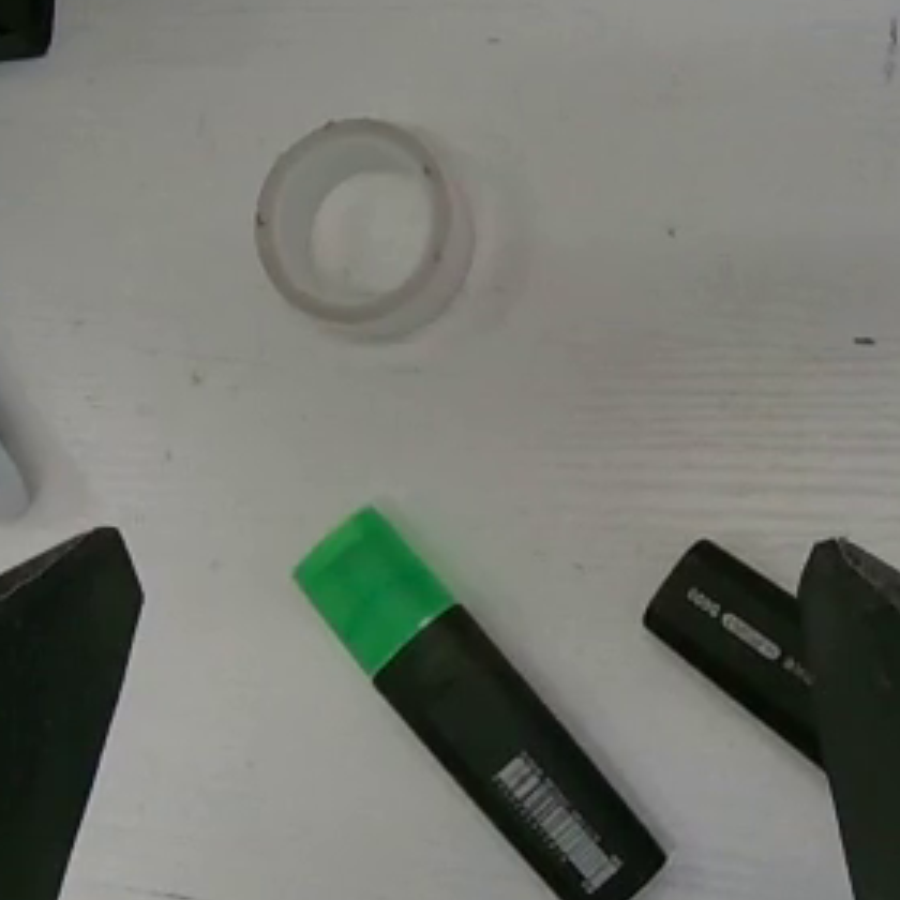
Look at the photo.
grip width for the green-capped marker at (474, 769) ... 1.0 in
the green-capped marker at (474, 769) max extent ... 4.1 in
